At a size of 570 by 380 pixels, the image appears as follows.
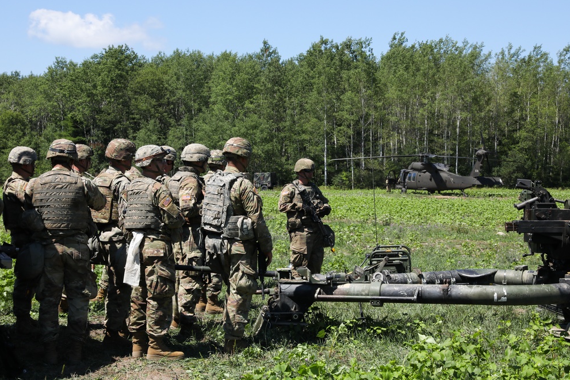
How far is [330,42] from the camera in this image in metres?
55.8

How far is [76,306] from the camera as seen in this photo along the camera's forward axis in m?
5.45

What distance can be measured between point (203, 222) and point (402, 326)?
8.06 ft

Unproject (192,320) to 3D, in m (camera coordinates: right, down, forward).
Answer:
(-1.06, 1.50, 6.43)

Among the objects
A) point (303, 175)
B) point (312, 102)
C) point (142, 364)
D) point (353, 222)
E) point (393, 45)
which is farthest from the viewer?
point (393, 45)

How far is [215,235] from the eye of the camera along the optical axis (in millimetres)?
5774

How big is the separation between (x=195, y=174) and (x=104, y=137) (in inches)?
2143

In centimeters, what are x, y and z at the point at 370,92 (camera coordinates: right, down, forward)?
(702, -801, 4584)

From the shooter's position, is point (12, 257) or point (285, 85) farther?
point (285, 85)

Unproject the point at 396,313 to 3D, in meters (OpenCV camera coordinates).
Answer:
(1.36, 1.51, 6.85)

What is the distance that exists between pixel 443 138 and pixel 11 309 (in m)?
46.7

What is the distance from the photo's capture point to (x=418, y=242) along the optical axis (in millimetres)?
12694

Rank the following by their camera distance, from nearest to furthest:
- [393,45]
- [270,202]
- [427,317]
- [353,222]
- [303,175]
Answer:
[427,317]
[303,175]
[353,222]
[270,202]
[393,45]

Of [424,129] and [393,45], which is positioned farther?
[393,45]

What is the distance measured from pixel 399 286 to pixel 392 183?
96.0 feet

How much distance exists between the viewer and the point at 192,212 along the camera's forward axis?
22.5 feet

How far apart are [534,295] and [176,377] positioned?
3620 millimetres

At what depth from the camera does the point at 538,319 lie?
18.4 feet

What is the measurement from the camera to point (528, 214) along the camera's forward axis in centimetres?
613

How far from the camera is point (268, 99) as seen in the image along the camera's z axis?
2003 inches

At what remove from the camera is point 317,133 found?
47.9 m

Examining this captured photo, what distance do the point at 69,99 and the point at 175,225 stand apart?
58.0 m
